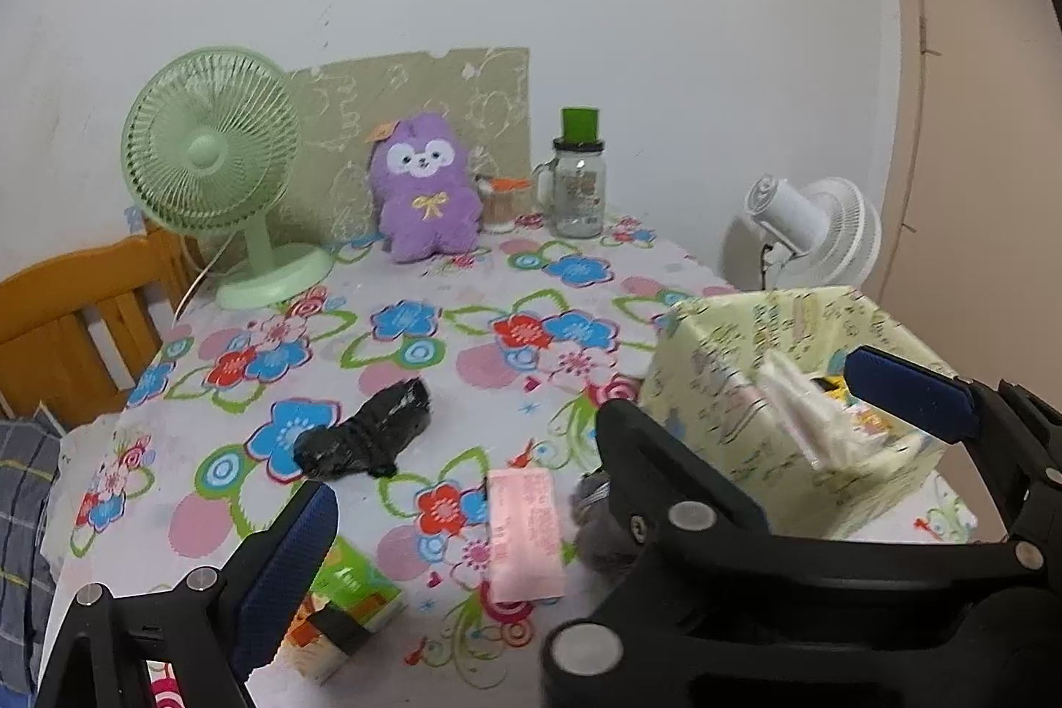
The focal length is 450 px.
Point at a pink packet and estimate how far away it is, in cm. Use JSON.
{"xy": [520, 496], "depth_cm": 26.3}
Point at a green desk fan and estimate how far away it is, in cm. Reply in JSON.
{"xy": [212, 130], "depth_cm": 33.6}
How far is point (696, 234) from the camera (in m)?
0.837
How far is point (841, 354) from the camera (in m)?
0.302
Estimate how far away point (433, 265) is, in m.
0.562
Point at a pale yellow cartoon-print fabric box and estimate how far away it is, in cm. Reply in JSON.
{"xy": [699, 391], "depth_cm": 23.6}
